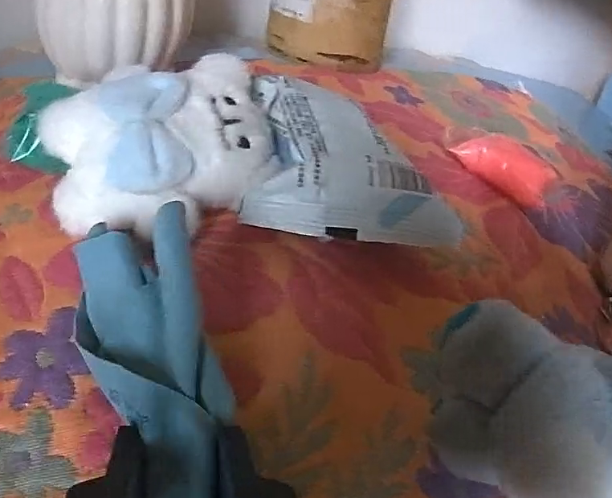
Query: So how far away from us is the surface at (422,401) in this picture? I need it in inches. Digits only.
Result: 6.1
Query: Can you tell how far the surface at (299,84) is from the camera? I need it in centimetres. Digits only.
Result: 20.6
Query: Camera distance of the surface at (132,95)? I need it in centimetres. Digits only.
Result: 15.8
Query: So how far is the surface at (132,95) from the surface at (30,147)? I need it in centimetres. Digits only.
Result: 5.8
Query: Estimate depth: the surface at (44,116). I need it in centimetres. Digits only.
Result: 16.5
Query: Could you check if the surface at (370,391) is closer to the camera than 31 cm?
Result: Yes
